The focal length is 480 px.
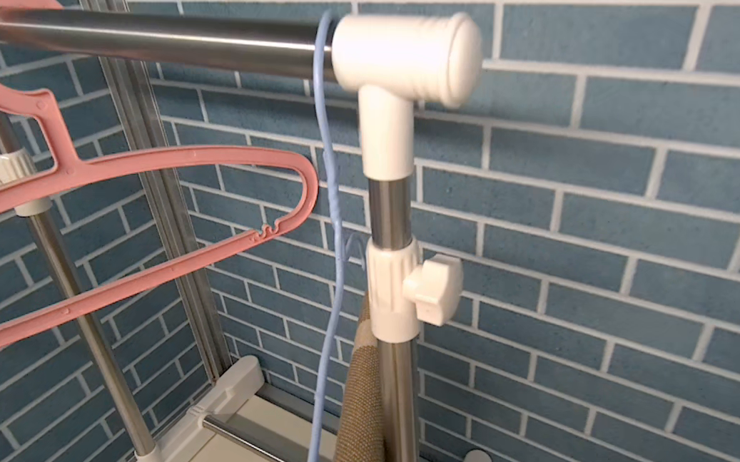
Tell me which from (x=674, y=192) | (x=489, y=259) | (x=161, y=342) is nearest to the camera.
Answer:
(x=674, y=192)

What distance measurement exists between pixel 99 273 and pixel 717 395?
0.669m

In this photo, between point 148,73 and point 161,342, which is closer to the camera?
point 148,73

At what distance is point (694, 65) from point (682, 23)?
0.082 feet

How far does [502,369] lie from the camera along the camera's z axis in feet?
1.594

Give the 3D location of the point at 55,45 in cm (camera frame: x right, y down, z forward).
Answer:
(-18.2, -9.9, 29.1)

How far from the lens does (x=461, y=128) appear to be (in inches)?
15.91

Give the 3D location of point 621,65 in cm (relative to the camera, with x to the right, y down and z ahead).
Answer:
(16.7, -10.0, 32.8)

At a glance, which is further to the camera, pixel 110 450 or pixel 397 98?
pixel 110 450

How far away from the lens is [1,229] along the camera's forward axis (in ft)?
1.667

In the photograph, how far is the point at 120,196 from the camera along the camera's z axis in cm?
61.5

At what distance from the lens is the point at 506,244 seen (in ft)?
1.390

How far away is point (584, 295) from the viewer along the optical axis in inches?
15.93

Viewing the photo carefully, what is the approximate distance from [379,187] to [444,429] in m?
0.452

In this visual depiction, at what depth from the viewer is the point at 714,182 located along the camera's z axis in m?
0.325

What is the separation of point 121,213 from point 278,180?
226 mm

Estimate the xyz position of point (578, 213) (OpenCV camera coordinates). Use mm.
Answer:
(164, -11, 379)

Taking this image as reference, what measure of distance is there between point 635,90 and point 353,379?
260 millimetres

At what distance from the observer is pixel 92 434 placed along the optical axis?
2.070 feet

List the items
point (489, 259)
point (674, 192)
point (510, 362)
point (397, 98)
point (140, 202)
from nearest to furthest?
point (397, 98)
point (674, 192)
point (489, 259)
point (510, 362)
point (140, 202)

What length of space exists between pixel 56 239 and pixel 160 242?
0.762ft

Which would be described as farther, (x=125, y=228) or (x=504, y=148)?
(x=125, y=228)

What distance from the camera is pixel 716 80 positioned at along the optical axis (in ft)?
1.002
